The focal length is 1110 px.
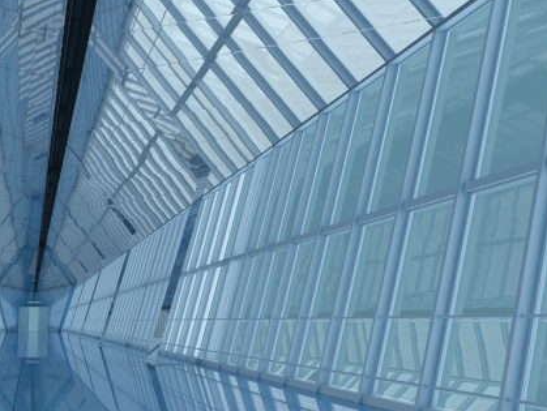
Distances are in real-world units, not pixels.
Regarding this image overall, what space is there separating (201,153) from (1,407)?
10.5m

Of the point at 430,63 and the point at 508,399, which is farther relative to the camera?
the point at 430,63

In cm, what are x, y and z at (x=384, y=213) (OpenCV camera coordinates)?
(141, 5, 1478)

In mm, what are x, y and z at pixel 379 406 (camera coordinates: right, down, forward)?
(1116, 2092, 13059)

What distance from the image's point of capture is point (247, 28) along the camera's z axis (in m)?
11.9

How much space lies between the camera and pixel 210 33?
11756 mm

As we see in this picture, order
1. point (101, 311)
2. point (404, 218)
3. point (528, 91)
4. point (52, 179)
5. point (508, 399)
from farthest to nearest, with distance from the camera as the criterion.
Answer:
point (101, 311) → point (528, 91) → point (52, 179) → point (404, 218) → point (508, 399)

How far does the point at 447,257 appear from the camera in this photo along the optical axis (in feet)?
39.3

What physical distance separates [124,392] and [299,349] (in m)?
3.07

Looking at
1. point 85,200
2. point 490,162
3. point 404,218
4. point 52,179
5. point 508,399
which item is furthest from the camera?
point 490,162

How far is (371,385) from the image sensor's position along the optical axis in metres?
13.8

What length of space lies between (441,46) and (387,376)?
50.4ft

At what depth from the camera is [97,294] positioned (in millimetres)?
63261

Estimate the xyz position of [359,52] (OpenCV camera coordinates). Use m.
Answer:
(1.17, -2.04, 14.99)

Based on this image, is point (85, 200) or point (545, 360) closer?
point (85, 200)

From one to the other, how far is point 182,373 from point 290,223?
44.5 feet

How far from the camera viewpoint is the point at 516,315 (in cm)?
994

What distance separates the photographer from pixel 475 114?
12.2 meters

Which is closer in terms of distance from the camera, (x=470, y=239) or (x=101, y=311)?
(x=470, y=239)

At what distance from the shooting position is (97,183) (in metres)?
24.2

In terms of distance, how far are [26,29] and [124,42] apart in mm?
1111

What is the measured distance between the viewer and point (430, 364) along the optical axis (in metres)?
11.8

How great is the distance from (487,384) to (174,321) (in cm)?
901
